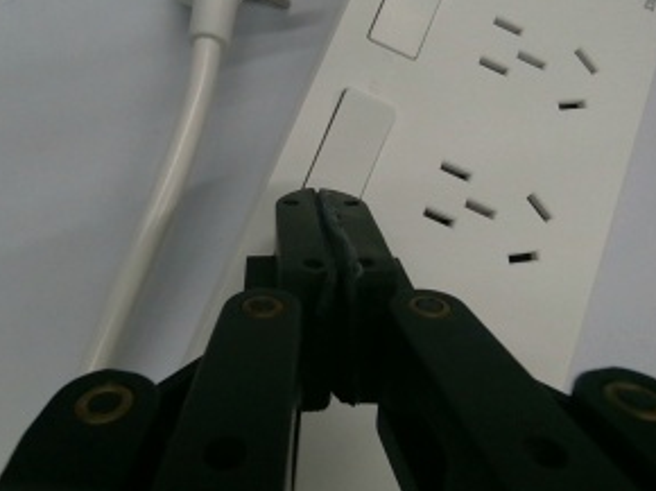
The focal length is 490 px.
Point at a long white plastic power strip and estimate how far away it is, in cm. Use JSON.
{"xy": [482, 127], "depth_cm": 12.4}
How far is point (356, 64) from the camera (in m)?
0.122
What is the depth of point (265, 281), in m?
0.086
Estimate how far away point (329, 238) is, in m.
0.087
